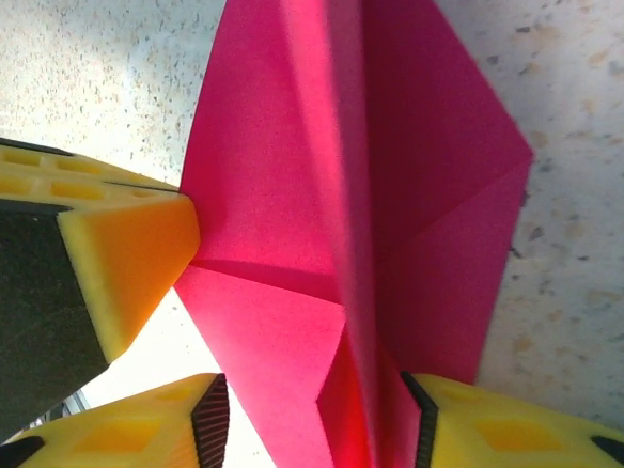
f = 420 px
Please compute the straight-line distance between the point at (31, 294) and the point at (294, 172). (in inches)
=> 2.5 inches.
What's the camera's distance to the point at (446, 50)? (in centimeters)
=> 8.8 centimeters.
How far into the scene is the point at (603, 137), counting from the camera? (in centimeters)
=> 7.2 centimeters.
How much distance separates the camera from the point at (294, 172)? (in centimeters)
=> 10.9 centimeters.
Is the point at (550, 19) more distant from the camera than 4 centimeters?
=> Yes.
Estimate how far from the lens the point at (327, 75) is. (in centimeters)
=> 9.0 centimeters.
